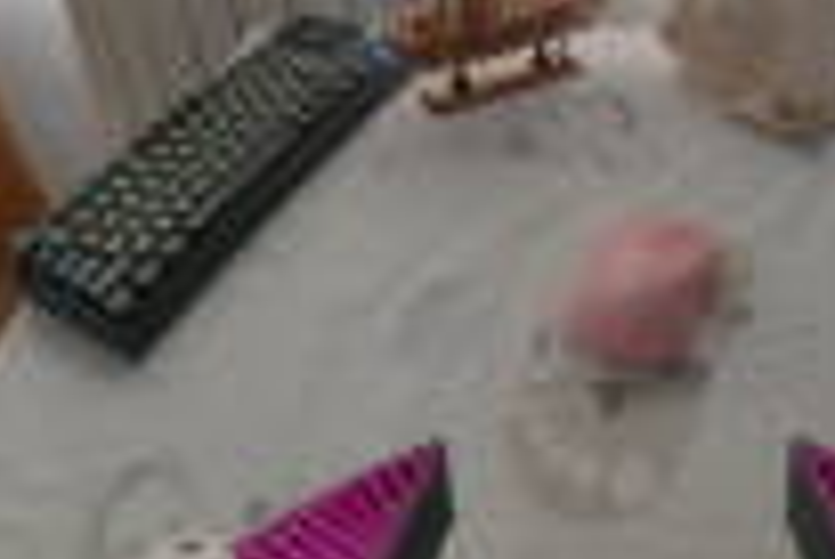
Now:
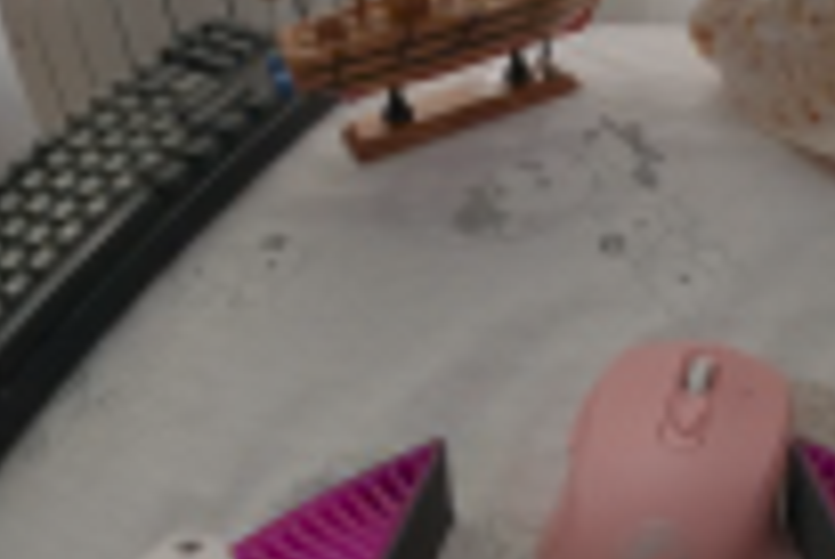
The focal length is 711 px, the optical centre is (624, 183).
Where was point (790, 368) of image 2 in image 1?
[712, 230]
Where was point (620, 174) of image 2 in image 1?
[611, 124]
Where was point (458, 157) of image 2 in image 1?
[503, 113]
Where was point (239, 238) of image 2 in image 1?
[357, 160]
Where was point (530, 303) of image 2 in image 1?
[558, 195]
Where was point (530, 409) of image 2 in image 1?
[561, 247]
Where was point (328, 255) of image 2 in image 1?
[424, 169]
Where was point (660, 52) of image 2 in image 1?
[638, 47]
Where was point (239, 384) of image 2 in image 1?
[375, 241]
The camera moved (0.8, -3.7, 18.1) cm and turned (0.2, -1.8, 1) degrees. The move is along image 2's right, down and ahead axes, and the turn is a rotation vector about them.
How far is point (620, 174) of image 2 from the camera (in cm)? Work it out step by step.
Same point in image 1: (611, 124)
Lens distortion: small
With the camera's turn undone = (611, 124) rotated by (-0.2, 1.8, -1) degrees = (632, 127)
Disparity in y = 127 - 174 = -47 px
Pixels from centre = 127 - 183 = -56 px
Depth = (focal length * move down - pixels from centre * move ahead) / disparity = (711 * (-3.7) - (-56) * 18.1) / (-47) = (-2630.7 - (-1013.6)) / (-47) = -1617.1 / (-47) = 34.4 cm
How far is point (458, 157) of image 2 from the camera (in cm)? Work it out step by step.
Same point in image 1: (503, 113)
Lens distortion: small
With the camera's turn undone = (503, 113) rotated by (-0.2, 1.8, -1) degrees = (525, 118)
Disparity in x = 525 - 458 = 67 px
Pixels from centre = 525 - 624 = -99 px
Depth = (focal length * move right - pixels from centre * move ahead) / disparity = (711 * 0.8 - (-99) * 18.1) / 67 = (568.8 - (-1791.9)) / 67 = 2360.7 / 67 = 35.2 cm
